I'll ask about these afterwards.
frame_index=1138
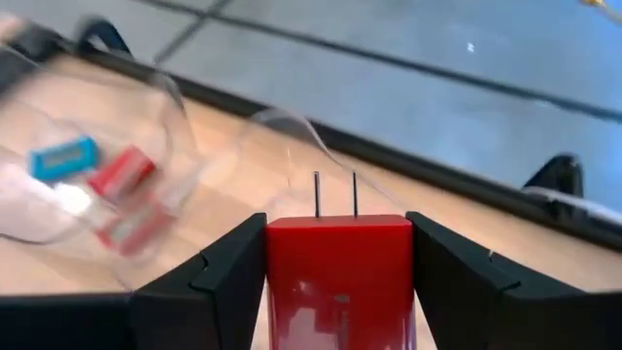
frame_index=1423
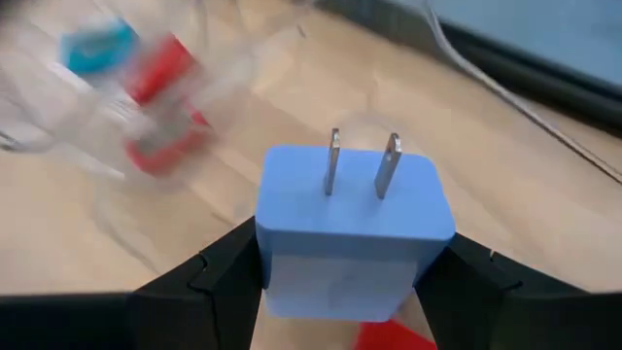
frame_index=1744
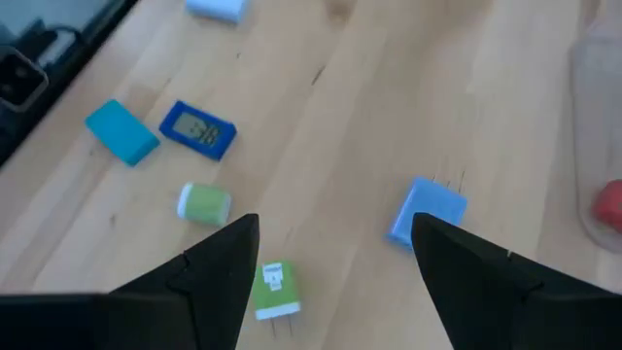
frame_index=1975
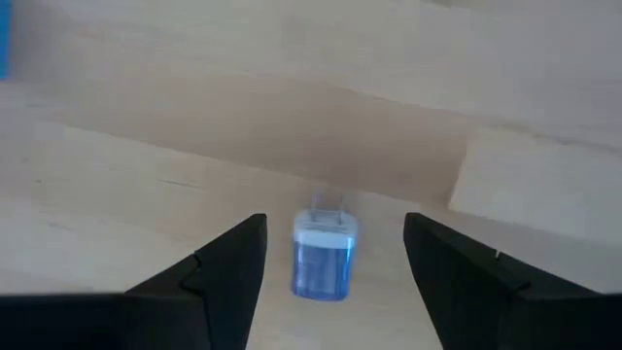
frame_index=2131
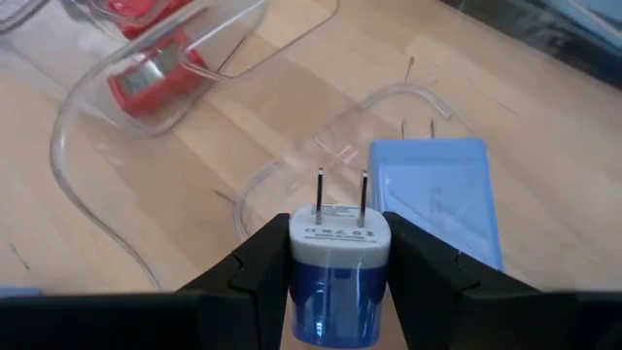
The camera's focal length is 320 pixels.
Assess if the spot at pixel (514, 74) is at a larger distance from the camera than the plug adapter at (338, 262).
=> Yes
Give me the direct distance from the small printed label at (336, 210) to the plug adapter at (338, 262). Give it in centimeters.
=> Approximately 2.3 cm
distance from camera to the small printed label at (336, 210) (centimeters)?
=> Approximately 10.6 cm
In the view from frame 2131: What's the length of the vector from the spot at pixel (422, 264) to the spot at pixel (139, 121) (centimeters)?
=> Approximately 21.9 cm
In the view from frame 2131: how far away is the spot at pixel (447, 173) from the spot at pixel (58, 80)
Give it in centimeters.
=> Approximately 29.0 cm
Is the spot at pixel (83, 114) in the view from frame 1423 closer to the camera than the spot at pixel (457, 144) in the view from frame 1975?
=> No
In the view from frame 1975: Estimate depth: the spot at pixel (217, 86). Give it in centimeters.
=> Approximately 16.2 cm
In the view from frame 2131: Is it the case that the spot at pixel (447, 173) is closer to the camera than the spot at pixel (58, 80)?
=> Yes
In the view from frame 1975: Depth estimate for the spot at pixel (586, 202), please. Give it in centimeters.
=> Approximately 16.3 cm
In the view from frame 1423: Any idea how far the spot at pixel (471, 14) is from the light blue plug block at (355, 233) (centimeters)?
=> Approximately 26.3 cm
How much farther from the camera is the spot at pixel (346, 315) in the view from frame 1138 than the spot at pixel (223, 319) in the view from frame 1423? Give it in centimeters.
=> 2.8 cm
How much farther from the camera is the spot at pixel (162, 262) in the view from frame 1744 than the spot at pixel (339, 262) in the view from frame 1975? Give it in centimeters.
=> 11.7 cm
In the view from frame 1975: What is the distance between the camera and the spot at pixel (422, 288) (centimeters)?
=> Approximately 9.2 cm
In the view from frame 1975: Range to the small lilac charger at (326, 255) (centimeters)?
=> Approximately 14.8 cm
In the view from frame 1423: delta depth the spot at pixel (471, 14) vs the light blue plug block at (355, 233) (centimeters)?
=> Approximately 18.2 cm
